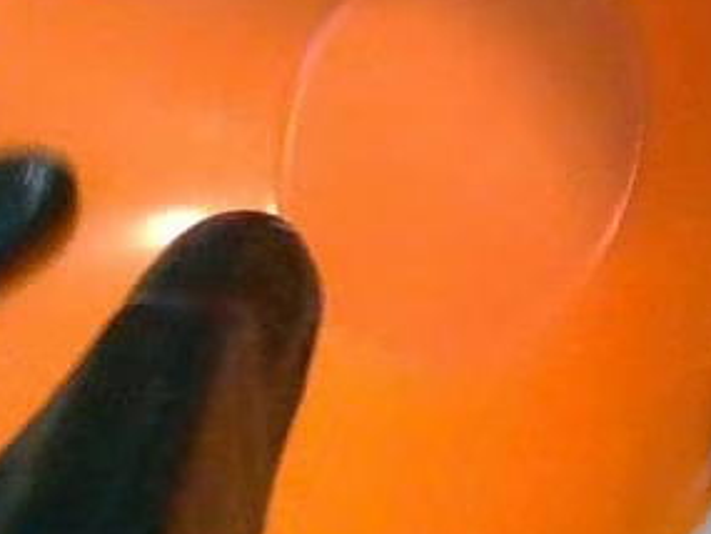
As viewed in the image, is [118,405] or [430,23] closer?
[118,405]

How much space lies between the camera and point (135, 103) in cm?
23.9

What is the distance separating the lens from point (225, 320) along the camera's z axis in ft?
0.259

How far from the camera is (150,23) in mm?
240

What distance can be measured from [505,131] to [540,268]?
28 mm

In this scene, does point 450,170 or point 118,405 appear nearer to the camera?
point 118,405

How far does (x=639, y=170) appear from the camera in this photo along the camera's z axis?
0.161 m

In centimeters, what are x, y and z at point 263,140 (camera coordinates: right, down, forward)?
(-2.1, -2.9, 23.2)

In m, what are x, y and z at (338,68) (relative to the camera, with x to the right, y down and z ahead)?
(-0.004, -0.044, 0.221)

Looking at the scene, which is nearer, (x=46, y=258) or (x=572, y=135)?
(x=572, y=135)

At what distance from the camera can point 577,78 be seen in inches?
6.87

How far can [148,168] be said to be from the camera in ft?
0.770

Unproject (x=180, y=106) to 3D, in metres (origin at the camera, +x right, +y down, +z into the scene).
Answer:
(-0.040, -0.037, 0.237)

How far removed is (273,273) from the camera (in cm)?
9.3

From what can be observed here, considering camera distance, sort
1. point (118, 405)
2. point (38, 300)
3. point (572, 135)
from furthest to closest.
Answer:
point (38, 300)
point (572, 135)
point (118, 405)

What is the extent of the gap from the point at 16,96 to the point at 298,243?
0.508 ft

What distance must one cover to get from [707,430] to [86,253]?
0.511 ft

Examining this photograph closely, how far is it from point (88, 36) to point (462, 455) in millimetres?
140

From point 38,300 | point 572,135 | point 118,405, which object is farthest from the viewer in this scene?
point 38,300

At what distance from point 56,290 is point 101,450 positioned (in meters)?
0.163

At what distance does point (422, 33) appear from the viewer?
0.204 m

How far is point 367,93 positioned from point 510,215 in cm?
4.9

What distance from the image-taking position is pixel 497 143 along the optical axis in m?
0.187
